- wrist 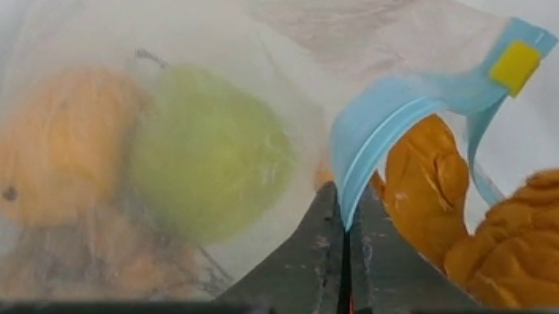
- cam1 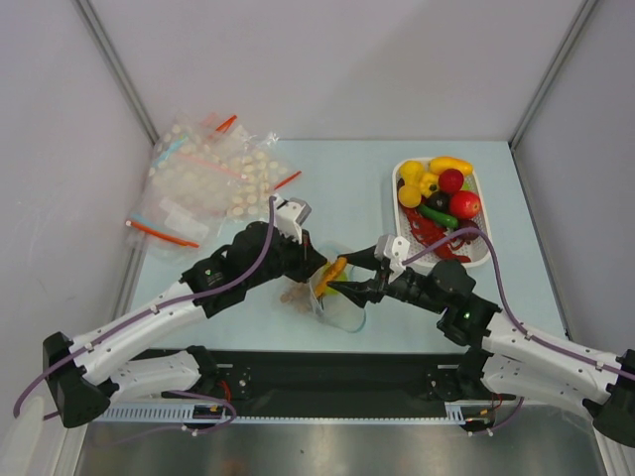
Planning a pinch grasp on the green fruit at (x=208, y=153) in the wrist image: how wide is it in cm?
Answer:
8.9
